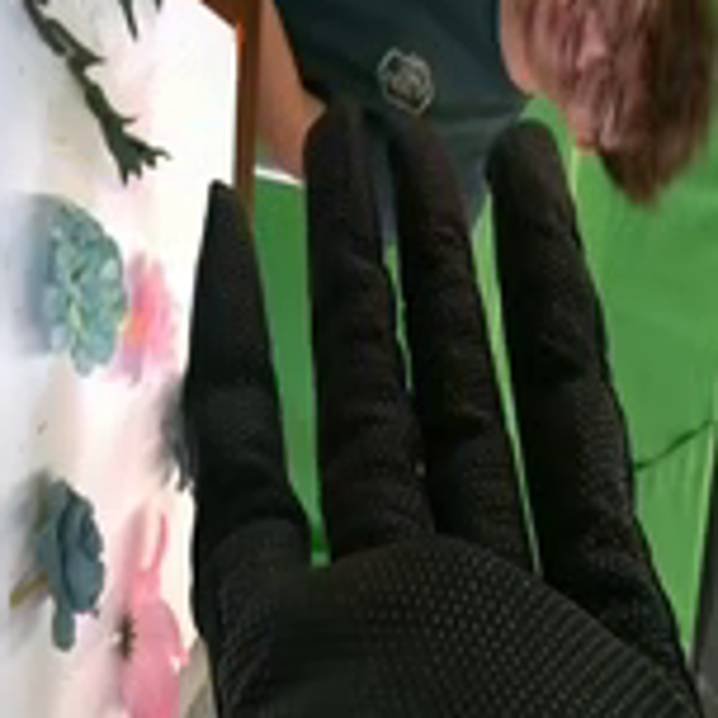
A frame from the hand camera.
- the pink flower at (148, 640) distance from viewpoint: 356 millimetres.
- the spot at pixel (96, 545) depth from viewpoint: 282 millimetres.
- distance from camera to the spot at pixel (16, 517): 268 millimetres.
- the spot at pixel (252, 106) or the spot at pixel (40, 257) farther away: The spot at pixel (252, 106).
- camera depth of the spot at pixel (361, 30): 651 millimetres.
